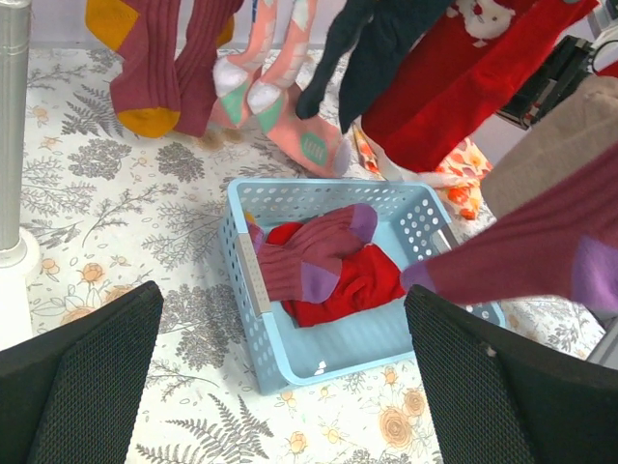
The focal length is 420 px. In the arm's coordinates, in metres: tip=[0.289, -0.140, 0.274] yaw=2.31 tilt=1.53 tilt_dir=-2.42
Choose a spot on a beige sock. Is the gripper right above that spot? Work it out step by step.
Beige sock: at (588, 123)
Spot straight below the gripper: (161, 436)
Error right in the picture ≈ 0.234 m
Error up in the picture ≈ 0.179 m
Picture right, in the arm's axes = (cos(yaw), sin(yaw)) = (cos(2.31), sin(2.31)) = (-0.674, 0.739)
Picture up, in the arm's axes = (-sin(yaw), cos(yaw)) = (-0.739, -0.674)
Move = error right * picture right + error up * picture up = 0.234 * (-0.674, 0.739) + 0.179 * (-0.739, -0.674) = (-0.290, 0.052) m
New position = tip + move = (0.289, -0.140) + (-0.290, 0.052) = (-0.001, -0.088) m
Distance to move = sqrt((-0.290)^2 + 0.052^2) = 0.295 m
Lined up (within 0.02 m)? 0.295 >= 0.02, so no
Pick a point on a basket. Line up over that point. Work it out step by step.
Basket: at (301, 357)
Spot straight below the gripper: (161, 436)
Error right in the picture ≈ 0.128 m
Error up in the picture ≈ 0.086 m
Picture right, in the arm's axes = (cos(yaw), sin(yaw)) = (cos(2.31), sin(2.31)) = (-0.674, 0.739)
Picture up, in the arm's axes = (-sin(yaw), cos(yaw)) = (-0.739, -0.674)
Move = error right * picture right + error up * picture up = 0.128 * (-0.674, 0.739) + 0.086 * (-0.739, -0.674) = (-0.150, 0.037) m
New position = tip + move = (0.289, -0.140) + (-0.150, 0.037) = (0.139, -0.103) m
Distance to move = sqrt((-0.150)^2 + 0.037^2) = 0.154 m
Lined up to begin with (within 0.02 m)? 0.154 >= 0.02, so no
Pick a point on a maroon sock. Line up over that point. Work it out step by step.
Maroon sock: at (202, 86)
Spot straight below the gripper: (161, 436)
Error right in the picture ≈ -0.034 m (measured in the arm's xy plane; from this camera angle, the point appears right of the landing spot)
Error up in the picture ≈ 0.337 m
Picture right, in the arm's axes = (cos(yaw), sin(yaw)) = (cos(2.31), sin(2.31)) = (-0.674, 0.739)
Picture up, in the arm's axes = (-sin(yaw), cos(yaw)) = (-0.739, -0.674)
Move = error right * picture right + error up * picture up = -0.034 * (-0.674, 0.739) + 0.337 * (-0.739, -0.674) = (-0.226, -0.252) m
New position = tip + move = (0.289, -0.140) + (-0.226, -0.252) = (0.063, -0.392) m
Distance to move = sqrt((-0.226)^2 + (-0.252)^2) = 0.338 m
Lined up to begin with (within 0.02 m)? 0.338 >= 0.02, so no
